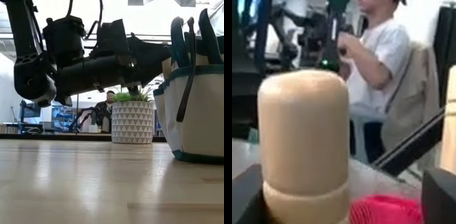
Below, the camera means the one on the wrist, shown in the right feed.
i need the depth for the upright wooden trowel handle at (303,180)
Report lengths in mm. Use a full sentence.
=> Along the camera's viewing axis, the upright wooden trowel handle at (303,180) is 85 mm out.
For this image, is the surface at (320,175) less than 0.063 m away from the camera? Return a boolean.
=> false
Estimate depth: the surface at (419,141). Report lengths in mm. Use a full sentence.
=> The distance between the lens and the surface at (419,141) is 503 mm.
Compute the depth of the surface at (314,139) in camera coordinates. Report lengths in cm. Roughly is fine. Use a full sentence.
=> Relative to the camera, the surface at (314,139) sits at a depth of 8 cm.
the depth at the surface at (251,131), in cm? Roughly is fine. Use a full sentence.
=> The depth of the surface at (251,131) is 45 cm.
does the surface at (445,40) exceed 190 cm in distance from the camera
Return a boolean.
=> true
